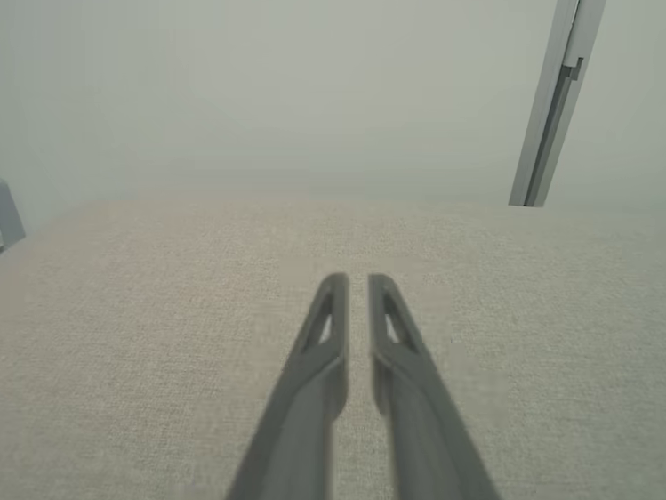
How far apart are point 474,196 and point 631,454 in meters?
0.607

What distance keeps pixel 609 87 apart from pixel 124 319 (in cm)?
75.6

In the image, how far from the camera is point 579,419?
0.716 ft

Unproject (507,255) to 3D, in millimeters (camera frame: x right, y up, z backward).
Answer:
(151, -5, -363)

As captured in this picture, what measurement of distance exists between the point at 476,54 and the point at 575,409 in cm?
59.0

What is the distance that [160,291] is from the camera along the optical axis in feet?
1.035

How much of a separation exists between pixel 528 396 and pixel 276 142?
0.605m

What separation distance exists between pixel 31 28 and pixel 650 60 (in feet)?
3.115

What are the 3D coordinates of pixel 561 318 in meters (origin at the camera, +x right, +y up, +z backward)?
(0.158, -0.047, -0.287)

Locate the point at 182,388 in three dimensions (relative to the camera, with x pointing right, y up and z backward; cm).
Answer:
(-8.0, -7.5, -24.0)

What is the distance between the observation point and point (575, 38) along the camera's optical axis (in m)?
0.641

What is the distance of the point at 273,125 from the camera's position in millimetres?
725

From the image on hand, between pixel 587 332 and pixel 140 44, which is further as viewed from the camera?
pixel 140 44

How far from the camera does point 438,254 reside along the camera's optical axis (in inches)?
14.23

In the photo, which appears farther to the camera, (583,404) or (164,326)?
(164,326)

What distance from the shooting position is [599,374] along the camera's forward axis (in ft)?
0.796

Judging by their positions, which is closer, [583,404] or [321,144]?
[583,404]

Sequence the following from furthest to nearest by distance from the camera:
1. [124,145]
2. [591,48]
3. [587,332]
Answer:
1. [124,145]
2. [591,48]
3. [587,332]

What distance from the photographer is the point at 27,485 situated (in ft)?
0.641

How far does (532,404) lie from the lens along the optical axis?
0.742ft

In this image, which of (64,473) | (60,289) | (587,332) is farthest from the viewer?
(60,289)

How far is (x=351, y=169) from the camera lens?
0.755 metres

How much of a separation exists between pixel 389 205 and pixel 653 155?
564mm
